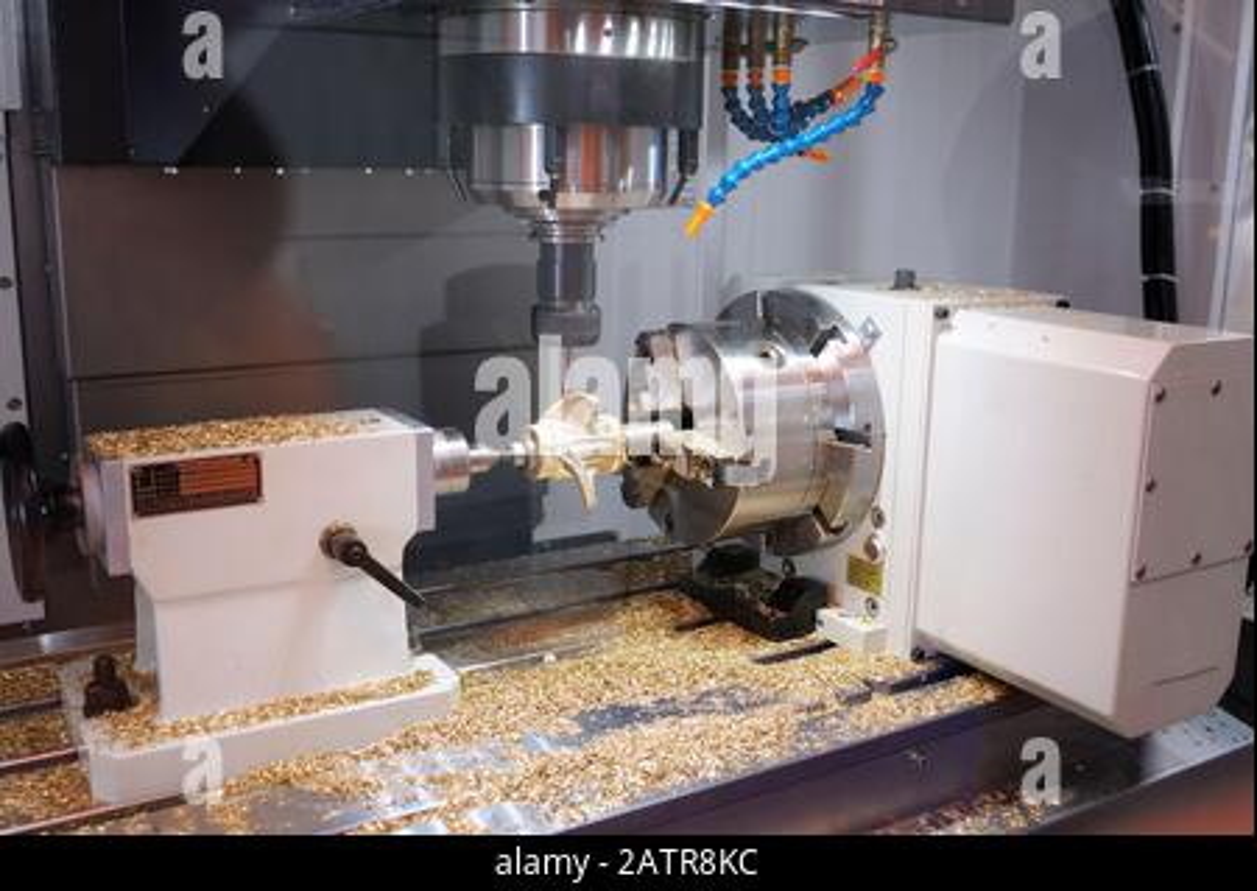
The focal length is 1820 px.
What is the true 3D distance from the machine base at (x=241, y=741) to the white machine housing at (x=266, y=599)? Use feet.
0.3 ft
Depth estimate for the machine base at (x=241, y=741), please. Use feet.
4.0 ft
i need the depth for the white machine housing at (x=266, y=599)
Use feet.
4.1 ft
